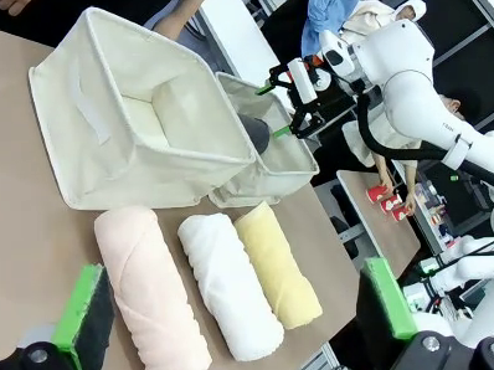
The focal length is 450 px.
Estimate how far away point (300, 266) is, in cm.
91.7
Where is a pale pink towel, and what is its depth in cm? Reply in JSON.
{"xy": [150, 296], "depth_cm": 45.2}
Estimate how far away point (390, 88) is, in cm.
73.9
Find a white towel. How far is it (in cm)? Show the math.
Position in the image: (231, 289)
Edge pixels: (195, 216), (264, 356)
Size in pixels = sqrt((264 - 195)**2 + (356 - 216)**2) = 156 px
Real size ~ 21.3 cm
Depth = focal length * real size / size in pixels = 450 * 21.3 / 156 = 61.4 cm
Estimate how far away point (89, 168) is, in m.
0.501
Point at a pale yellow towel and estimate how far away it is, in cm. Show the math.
Position in the image: (288, 291)
Edge pixels: (248, 213), (305, 323)
Size in pixels = sqrt((305 - 248)**2 + (323 - 213)**2) = 124 px
Real size ~ 20.6 cm
Depth = focal length * real size / size in pixels = 450 * 20.6 / 124 = 74.8 cm
